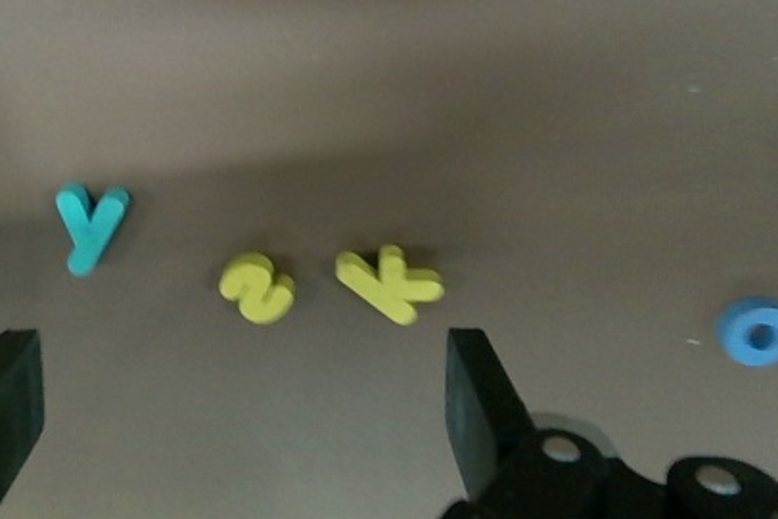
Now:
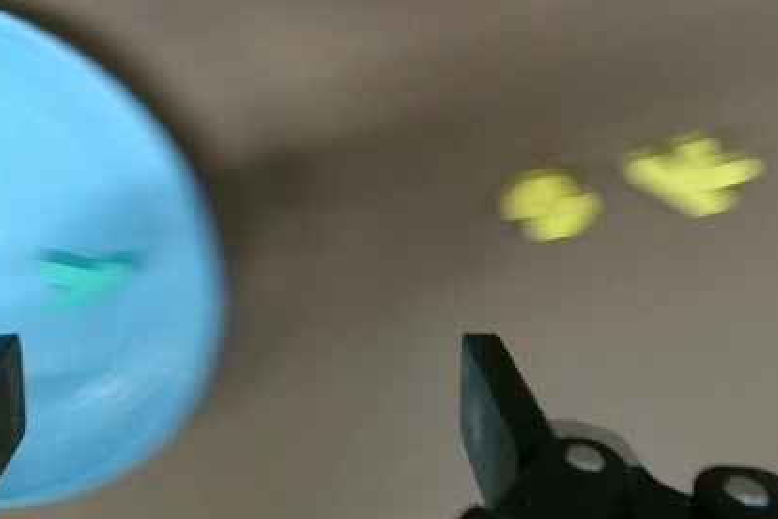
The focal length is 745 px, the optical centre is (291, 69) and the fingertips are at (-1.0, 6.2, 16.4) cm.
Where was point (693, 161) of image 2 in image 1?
[397, 273]
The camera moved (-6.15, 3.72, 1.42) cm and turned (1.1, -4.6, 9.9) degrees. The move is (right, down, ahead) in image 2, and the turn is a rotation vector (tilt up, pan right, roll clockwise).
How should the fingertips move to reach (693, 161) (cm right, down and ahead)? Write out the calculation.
In image 1: (397, 273)
Lens distortion: small
Without the rotation = (397, 273) rotated by (-1.1, 4.6, -9.9) degrees = (495, 265)
Disparity in x = 495 - 693 = -198 px
Pixels from centre = 495 - 291 = 204 px
Depth = (focal length × move right - pixels from centre × move ahead) / disparity = (745 × (-6.15) - 204 × 1.42) / (-198) = (-4581.75 - 289.68) / (-198) = -4871.43 / (-198) = 24.6 cm
Right of the camera = (x - centre x) × depth / focal length = (693 - 291) × 24.6 / 745 = 13.3 cm
Down from the camera = (y - centre y) × depth / focal length = (161 - 69) × 24.6 / 745 = 3.0 cm
Offset = (right, down, depth) - fingertips = (13.3, 3.0, 24.6) - (-1.0, 6.2, 16.4) = (14.3, -3.2, 8.2) cm
Would the fingertips close on that exact spot? no
